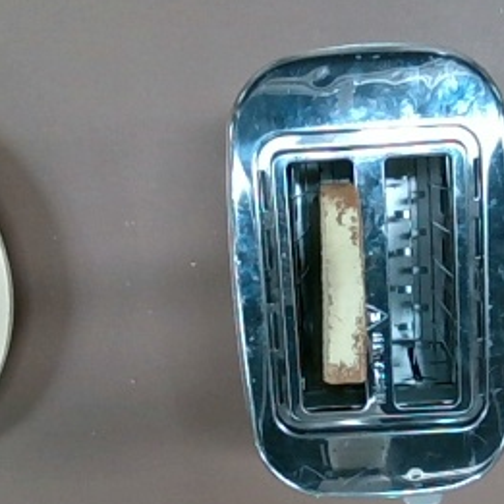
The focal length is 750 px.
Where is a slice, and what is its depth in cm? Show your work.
Position in the image: (338, 282)
Endpoints: (340, 180), (345, 382)
Apparent span = sqrt((345 - 340)^2 + (382 - 180)^2) = 202 px
Real span ≈ 10.4 cm
Distance from the camera = focal length * real span / apparent span = 750 * 10.4 / 202 = 38.6 cm
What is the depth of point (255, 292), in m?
0.41
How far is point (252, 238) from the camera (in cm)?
40.6
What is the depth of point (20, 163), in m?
0.58
